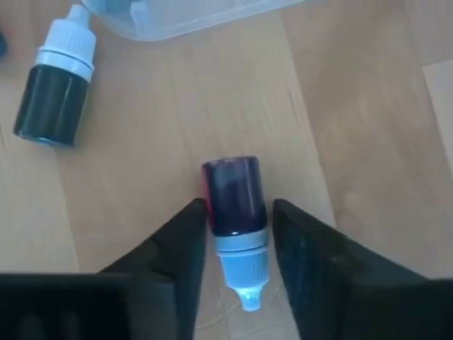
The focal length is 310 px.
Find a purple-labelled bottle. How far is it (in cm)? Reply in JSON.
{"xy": [231, 174], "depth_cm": 9.8}
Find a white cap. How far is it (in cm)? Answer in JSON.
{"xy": [65, 52], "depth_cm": 9.7}
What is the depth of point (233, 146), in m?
0.11
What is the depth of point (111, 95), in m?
0.11
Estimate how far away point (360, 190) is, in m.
0.11
